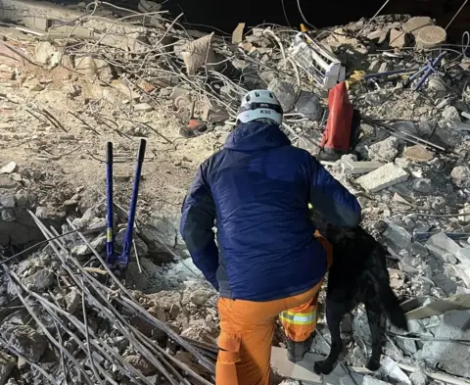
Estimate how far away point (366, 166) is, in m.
4.875
